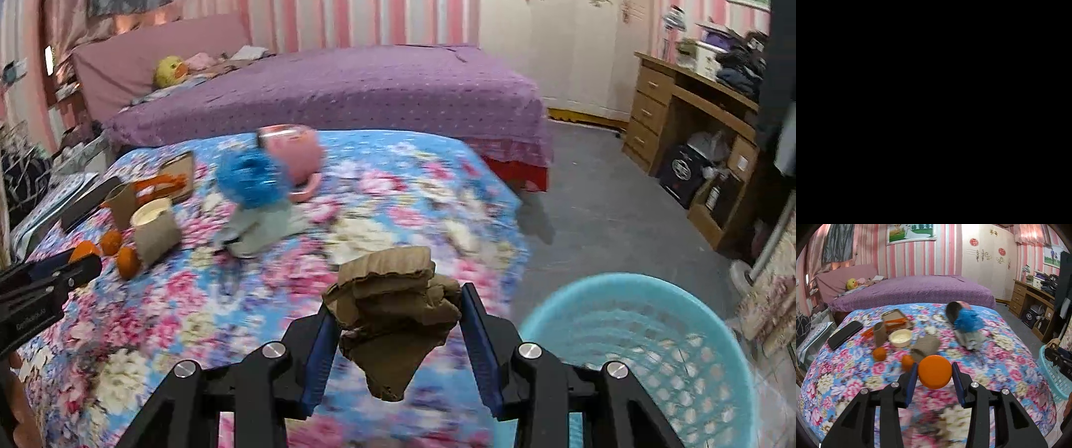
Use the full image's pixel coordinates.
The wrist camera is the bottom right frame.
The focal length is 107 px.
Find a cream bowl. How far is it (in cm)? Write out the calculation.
Location: (900, 338)
Edges: (889, 341), (912, 335)
Size in the image = √((912 - 889)² + (341 - 335)²) = 24 px
Physical size ≈ 6.1 cm
Distance = focal length · physical size / size in the image = 107 · 6.1 / 24 = 27.2 cm
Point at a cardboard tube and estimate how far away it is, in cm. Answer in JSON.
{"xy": [879, 334], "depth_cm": 23.7}
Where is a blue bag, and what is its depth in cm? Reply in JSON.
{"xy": [968, 321], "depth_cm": 23.2}
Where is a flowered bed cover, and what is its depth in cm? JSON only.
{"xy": [848, 379], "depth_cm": 16.2}
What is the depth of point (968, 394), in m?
0.07
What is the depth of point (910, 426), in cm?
11.2
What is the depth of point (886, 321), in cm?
31.1
